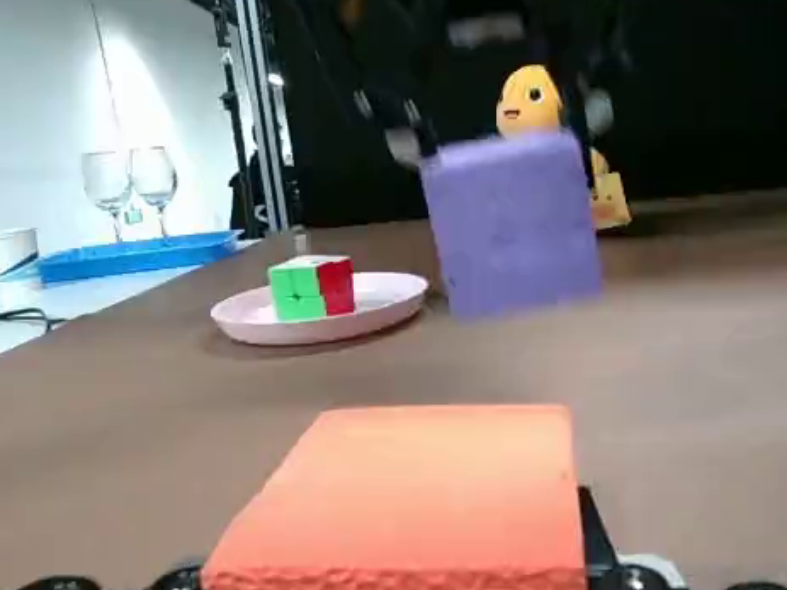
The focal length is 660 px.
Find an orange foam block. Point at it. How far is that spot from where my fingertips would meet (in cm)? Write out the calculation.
Where the fingertips would meet: pixel (444, 512), depth ≈ 15.6 cm
Orange foam block: pixel (405, 556), depth ≈ 9.5 cm
Ahead = object depth - fingertip depth = 9.5 - 15.6 = -6.1 cm
Right of the fingertips ≈ -0.2 cm
Down from the fingertips ≈ -1.3 cm
Distance = √(ahead² + right² + down²) = √((-6.1)² + (-0.2)² + (-1.3)²) = 6.2 cm
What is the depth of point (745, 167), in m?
1.369
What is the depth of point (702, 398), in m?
0.334
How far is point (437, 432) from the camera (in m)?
0.135
